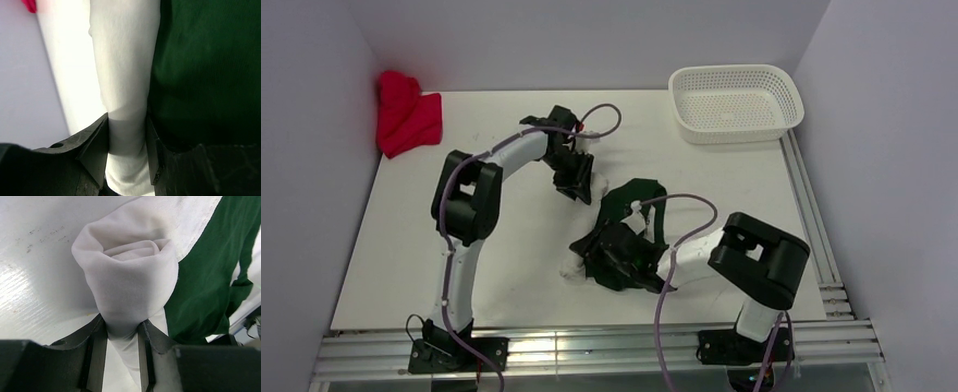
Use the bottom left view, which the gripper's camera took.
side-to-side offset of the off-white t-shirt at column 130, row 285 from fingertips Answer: right 0.7 centimetres
